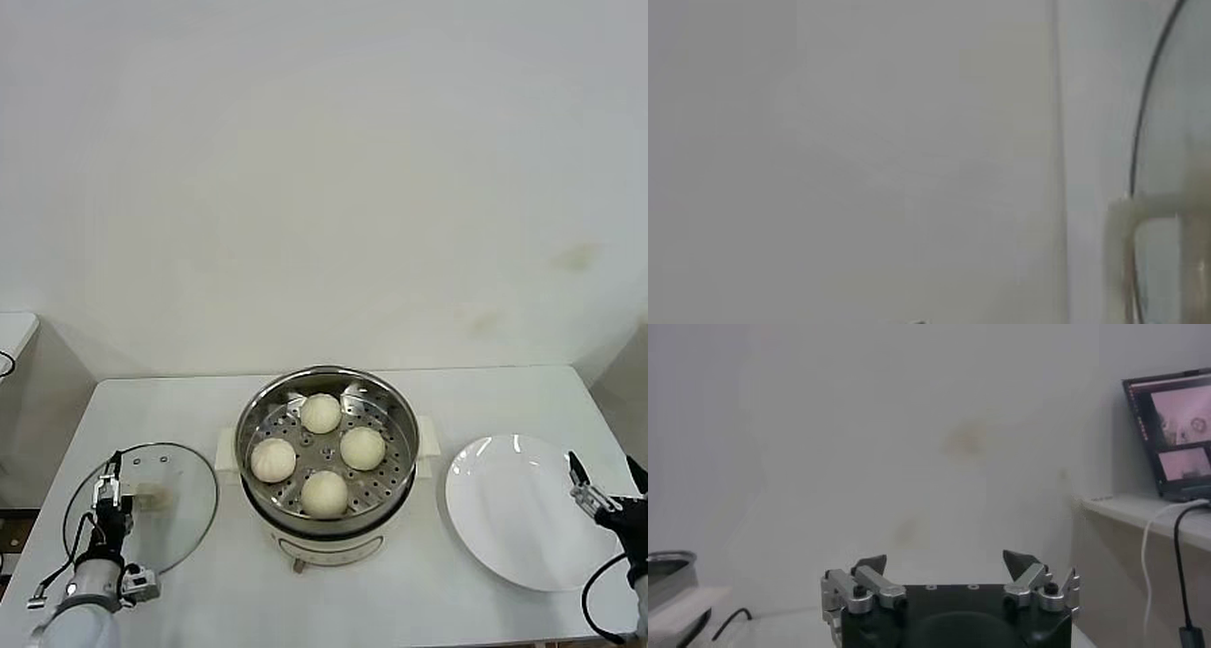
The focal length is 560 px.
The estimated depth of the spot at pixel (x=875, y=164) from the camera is 0.523 m.
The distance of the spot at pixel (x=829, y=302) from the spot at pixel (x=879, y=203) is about 0.108 m.
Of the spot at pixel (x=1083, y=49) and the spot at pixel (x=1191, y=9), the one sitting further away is the spot at pixel (x=1083, y=49).
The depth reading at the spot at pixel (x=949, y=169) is 0.523 m.
